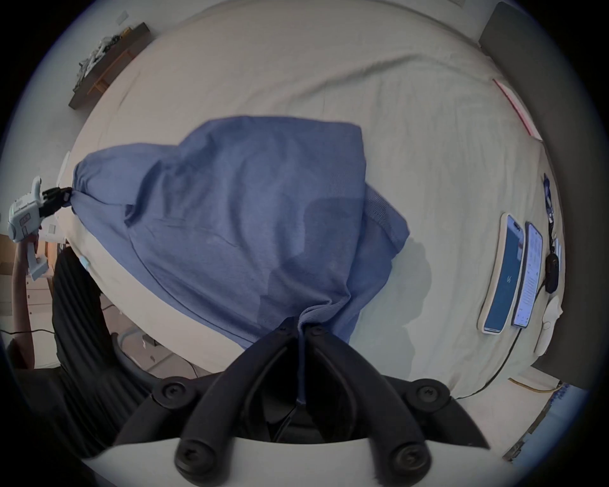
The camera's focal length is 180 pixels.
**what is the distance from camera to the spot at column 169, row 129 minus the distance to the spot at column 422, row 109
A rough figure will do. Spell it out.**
twenty-nine millimetres

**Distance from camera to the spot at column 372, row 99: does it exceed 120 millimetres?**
yep

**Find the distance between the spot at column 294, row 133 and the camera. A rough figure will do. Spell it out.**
one hundred sixty-eight millimetres

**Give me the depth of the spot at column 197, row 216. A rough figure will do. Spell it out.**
one hundred sixty-eight millimetres

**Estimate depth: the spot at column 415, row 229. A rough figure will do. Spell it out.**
one hundred forty-nine millimetres

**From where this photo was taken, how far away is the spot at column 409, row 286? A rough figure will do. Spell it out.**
one hundred forty-seven millimetres

